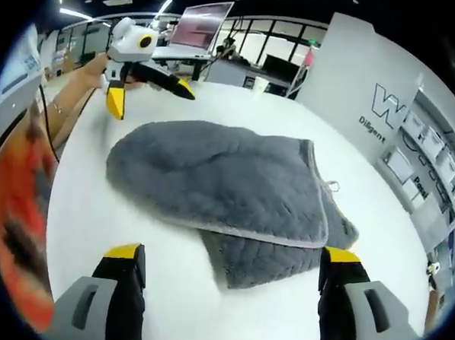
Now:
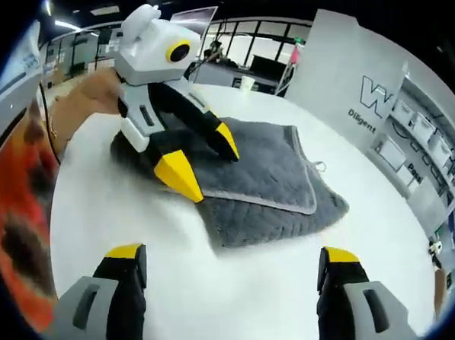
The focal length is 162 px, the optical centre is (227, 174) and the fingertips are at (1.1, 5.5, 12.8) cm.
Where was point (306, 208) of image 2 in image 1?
[318, 242]
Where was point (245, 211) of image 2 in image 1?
[255, 250]
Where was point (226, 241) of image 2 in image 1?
[233, 283]
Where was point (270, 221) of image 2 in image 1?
[281, 261]
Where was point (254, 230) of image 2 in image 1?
[263, 274]
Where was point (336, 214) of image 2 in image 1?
[346, 243]
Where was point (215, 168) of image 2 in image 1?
[224, 196]
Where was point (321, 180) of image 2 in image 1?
[333, 203]
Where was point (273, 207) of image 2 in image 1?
[285, 245]
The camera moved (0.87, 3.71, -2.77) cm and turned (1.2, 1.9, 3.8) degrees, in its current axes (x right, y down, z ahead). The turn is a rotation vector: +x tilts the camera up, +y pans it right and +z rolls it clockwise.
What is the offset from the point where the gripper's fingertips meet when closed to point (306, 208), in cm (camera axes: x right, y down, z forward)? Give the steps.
Same point in image 1: (318, 242)
Lens distortion: too large to triangulate
Depth by eye ≈ 20.7 cm
Right of the camera ≈ 11.3 cm
Down from the camera ≈ 4.9 cm
Offset = (right, down, depth) − fingertips = (11.3, 4.9, 20.7) − (1.1, 5.5, 12.8) = (10.2, -0.6, 7.9) cm
Would the fingertips close on that exact spot? no
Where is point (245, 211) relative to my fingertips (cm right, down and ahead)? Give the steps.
Same point in image 1: (255, 250)
Lens distortion: too large to triangulate
Depth by eye ≈ 17.2 cm
Right of the camera = (x − centre x) × depth ÷ focal length = (245 − 227) × 17.2 ÷ 162 = 1.9 cm
Down from the camera = (y − centre y) × depth ÷ focal length = (211 − 174) × 17.2 ÷ 162 = 3.9 cm
Offset = (right, down, depth) − fingertips = (1.9, 3.9, 17.2) − (1.1, 5.5, 12.8) = (0.8, -1.6, 4.4) cm
Would the fingertips close on that exact spot? no
